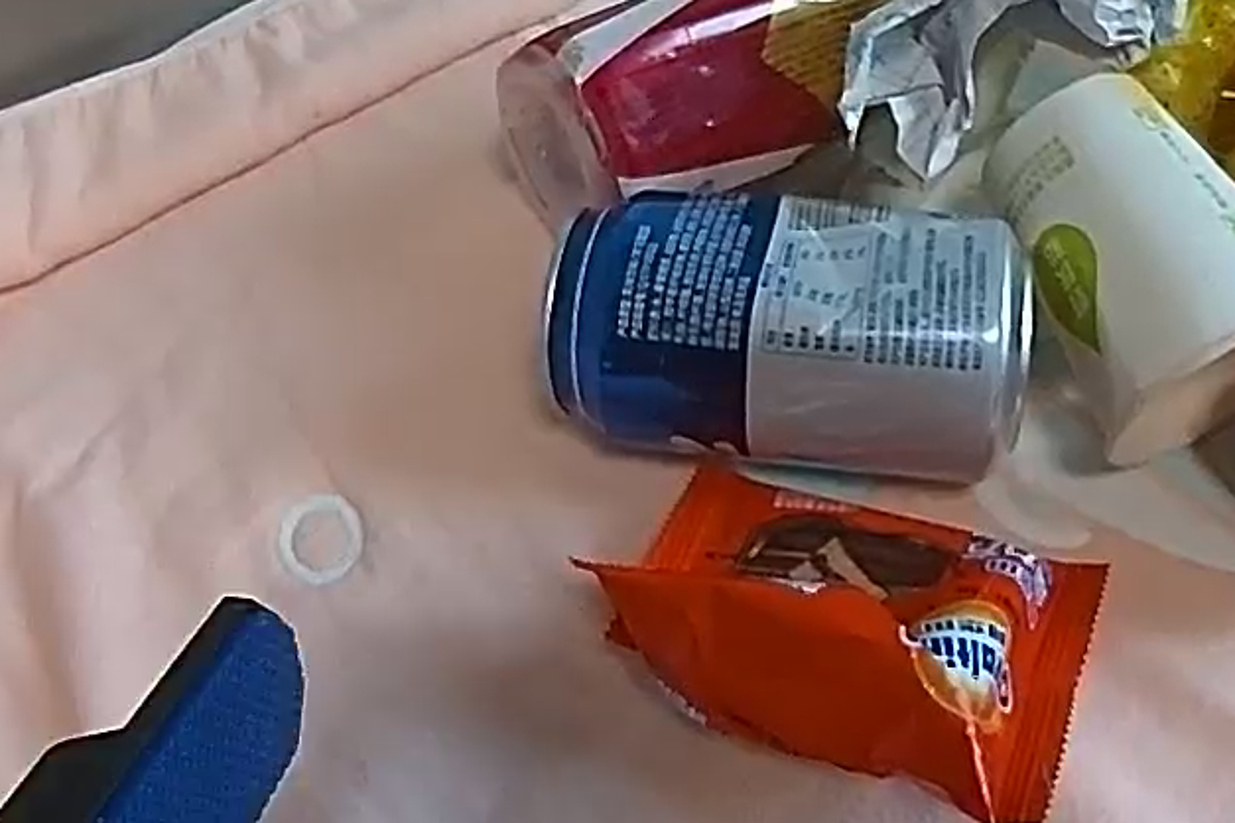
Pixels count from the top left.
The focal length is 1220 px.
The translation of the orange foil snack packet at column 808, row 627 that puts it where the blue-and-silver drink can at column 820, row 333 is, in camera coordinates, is 0.1 inches to the right, 2.2 inches up and 1.5 inches forward.
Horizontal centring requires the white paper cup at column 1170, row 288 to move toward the left.
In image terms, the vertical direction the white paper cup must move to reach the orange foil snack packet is down.
